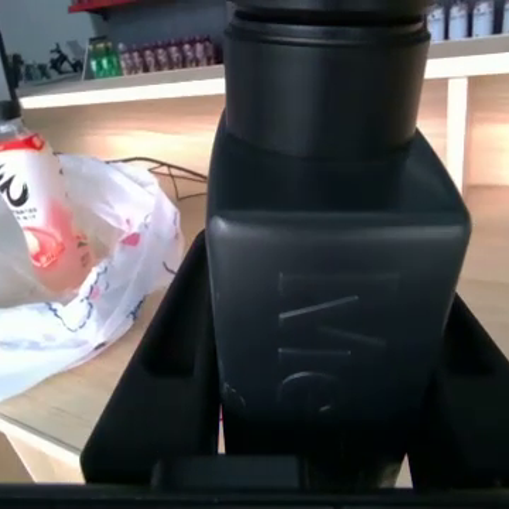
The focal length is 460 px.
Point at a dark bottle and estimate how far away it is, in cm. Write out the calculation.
Location: (338, 225)
Edge pixels: (208, 244), (467, 244)
Span in the image = 467 - 208 = 259 px
True span ≈ 3.5 cm
Depth = focal length × true span / span in the image = 460 × 3.5 / 259 = 6.2 cm
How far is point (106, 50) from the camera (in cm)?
211.2
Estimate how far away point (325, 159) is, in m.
0.069
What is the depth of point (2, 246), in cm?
52.7
